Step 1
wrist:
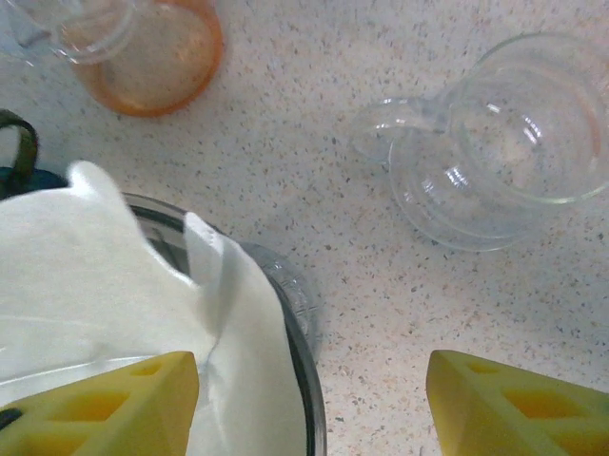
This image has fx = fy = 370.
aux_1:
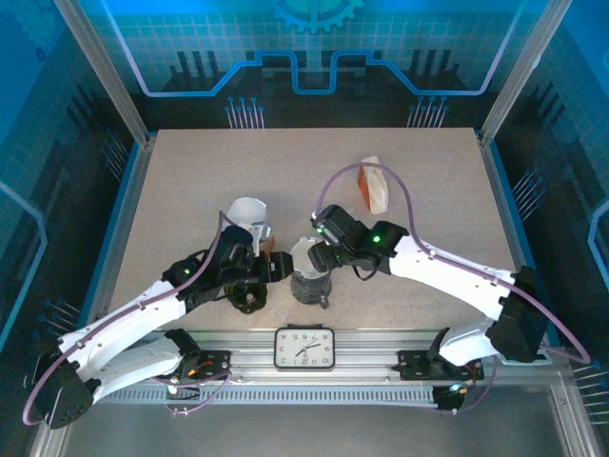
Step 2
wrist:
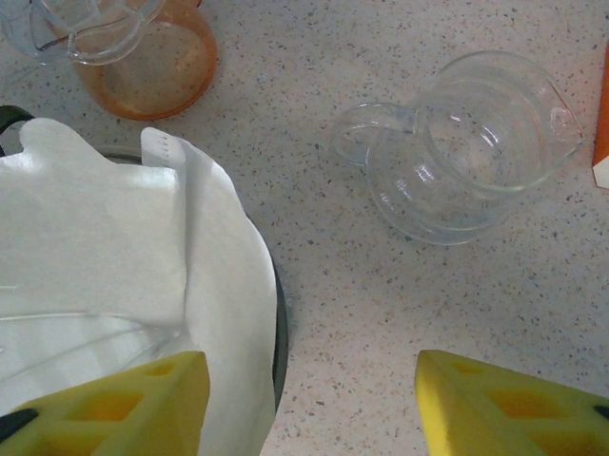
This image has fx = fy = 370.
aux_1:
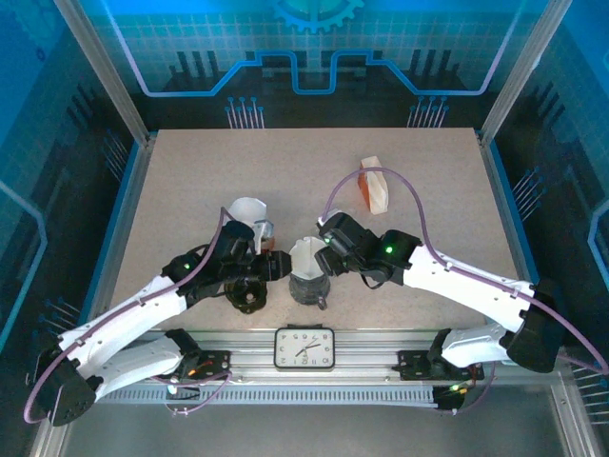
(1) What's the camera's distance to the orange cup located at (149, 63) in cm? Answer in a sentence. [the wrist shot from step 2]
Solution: From where the picture was taken, the orange cup located at (149, 63) is about 29.6 cm away.
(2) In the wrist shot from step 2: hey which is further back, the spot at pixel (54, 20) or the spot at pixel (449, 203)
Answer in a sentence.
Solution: Comparing how far the spot at pixel (54, 20) and the spot at pixel (449, 203) are from the camera, the farther is the spot at pixel (449, 203).
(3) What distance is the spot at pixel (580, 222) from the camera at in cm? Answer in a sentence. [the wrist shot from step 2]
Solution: Looking through the camera, the spot at pixel (580, 222) is about 27.7 cm away.
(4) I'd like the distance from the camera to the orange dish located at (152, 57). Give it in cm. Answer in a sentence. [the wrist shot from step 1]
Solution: The orange dish located at (152, 57) is at a depth of 27.0 cm.
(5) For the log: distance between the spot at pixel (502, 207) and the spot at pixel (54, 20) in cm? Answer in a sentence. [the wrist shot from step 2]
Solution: The distance of the spot at pixel (502, 207) from the spot at pixel (54, 20) is about 30.9 cm.
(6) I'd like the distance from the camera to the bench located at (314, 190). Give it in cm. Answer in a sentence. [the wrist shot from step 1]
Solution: The estimated depth of the bench located at (314, 190) from the camera is 25.6 cm.
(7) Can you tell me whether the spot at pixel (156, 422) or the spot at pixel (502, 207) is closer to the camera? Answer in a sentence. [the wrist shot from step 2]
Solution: Weighing the spot at pixel (156, 422) against the spot at pixel (502, 207) for camera distance, the nearer is the spot at pixel (156, 422).
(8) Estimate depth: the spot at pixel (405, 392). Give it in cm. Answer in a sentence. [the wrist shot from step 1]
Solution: Measured from the camera, the spot at pixel (405, 392) is 23.8 cm away.
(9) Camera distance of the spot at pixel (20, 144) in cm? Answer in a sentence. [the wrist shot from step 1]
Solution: The depth at the spot at pixel (20, 144) is 21.5 cm.
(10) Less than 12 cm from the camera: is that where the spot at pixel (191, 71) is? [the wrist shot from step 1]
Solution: No
